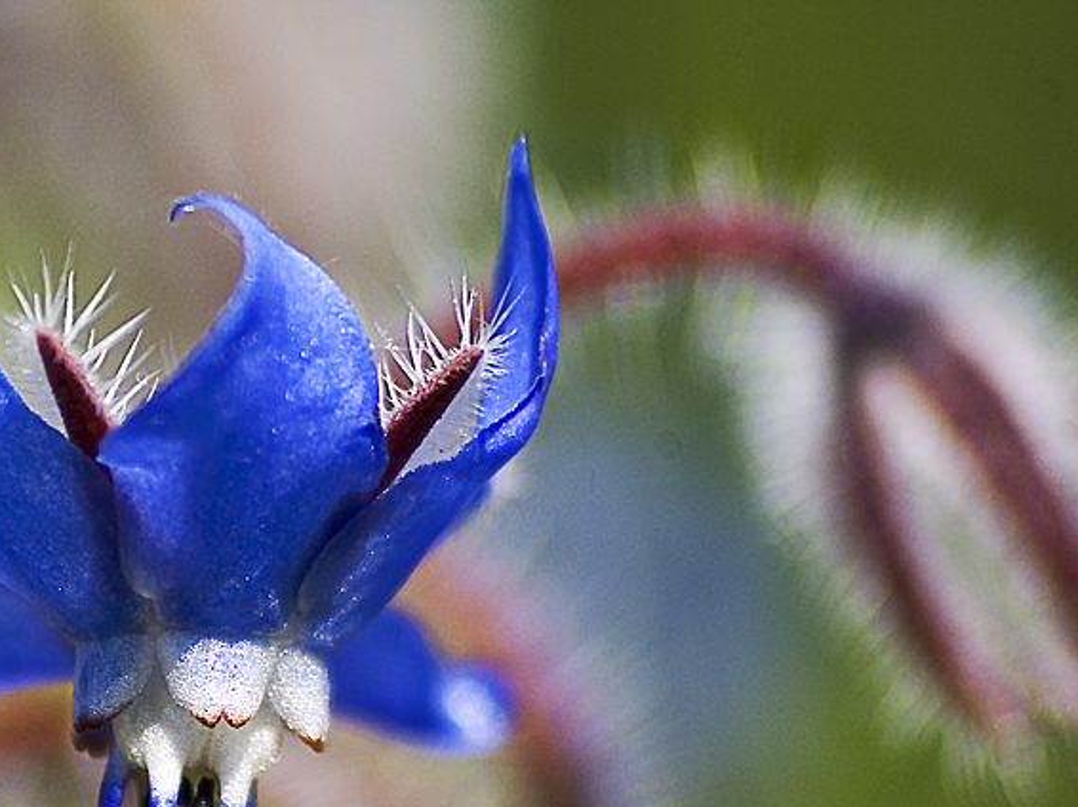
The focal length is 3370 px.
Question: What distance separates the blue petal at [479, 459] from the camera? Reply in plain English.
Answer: From the viewpoint of this photo, the blue petal at [479, 459] is 3.2 inches away.

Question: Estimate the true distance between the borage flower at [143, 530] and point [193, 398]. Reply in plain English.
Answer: From the borage flower at [143, 530] to point [193, 398] it is 0.2 inches.

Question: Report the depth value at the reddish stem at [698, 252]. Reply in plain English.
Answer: The reddish stem at [698, 252] is at a depth of 3.9 inches.

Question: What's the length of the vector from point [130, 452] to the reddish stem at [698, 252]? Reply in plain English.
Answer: The real-world distance between point [130, 452] and the reddish stem at [698, 252] is approximately 1.1 inches.

